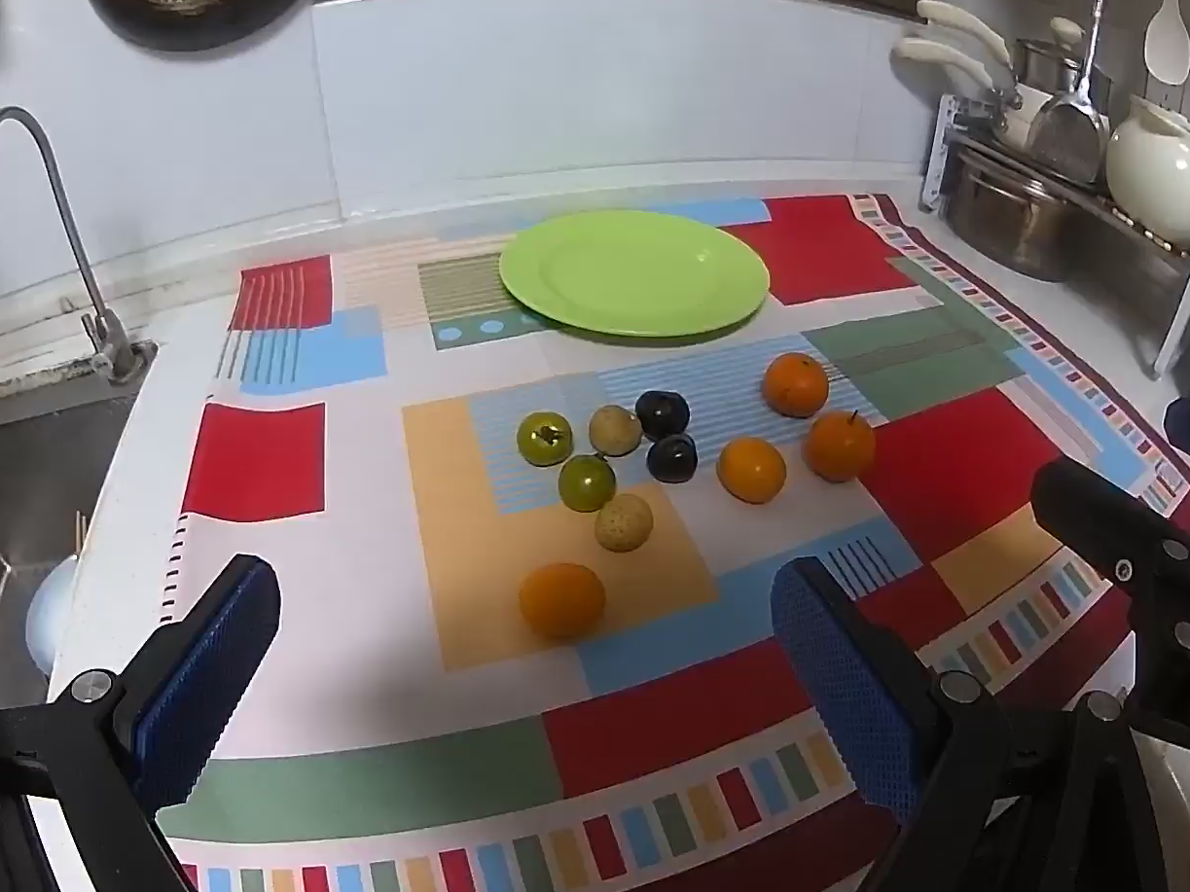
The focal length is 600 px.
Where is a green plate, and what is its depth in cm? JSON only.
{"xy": [621, 272], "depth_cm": 48.7}
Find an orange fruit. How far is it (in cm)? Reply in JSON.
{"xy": [751, 466], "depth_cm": 28.2}
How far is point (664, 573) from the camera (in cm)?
26.3
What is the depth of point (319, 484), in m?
0.316
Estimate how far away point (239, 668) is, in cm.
8.4
